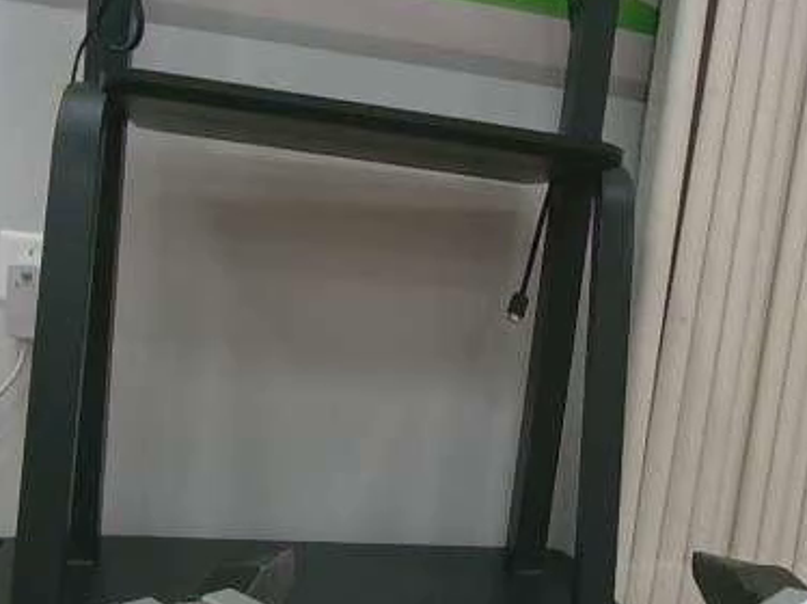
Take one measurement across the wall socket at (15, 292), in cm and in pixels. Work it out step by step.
Real span ≈ 12.1 cm
Edges: (11, 334), (21, 231)
Span in pixels = √((21 - 11)² + (334 - 231)²) = 103 px
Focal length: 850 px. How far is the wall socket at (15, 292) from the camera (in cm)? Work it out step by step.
Depth = focal length · real span / span in pixels = 850 · 12.1 / 103 = 99.9 cm
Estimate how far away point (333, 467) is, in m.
1.095
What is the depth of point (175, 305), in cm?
102.5
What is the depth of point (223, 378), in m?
1.050
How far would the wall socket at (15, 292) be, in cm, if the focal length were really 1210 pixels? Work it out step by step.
Depth = focal length · real span / span in pixels = 1210 · 12.1 / 103 = 142.1 cm
